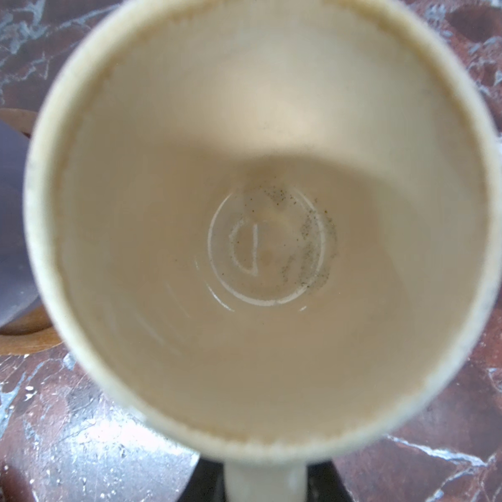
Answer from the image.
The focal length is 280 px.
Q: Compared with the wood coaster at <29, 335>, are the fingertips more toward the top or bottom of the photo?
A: Bottom.
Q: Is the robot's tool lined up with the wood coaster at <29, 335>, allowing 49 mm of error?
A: No.
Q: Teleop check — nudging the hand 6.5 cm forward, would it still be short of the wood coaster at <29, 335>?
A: No.
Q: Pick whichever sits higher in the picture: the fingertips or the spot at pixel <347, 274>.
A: The spot at pixel <347, 274>.
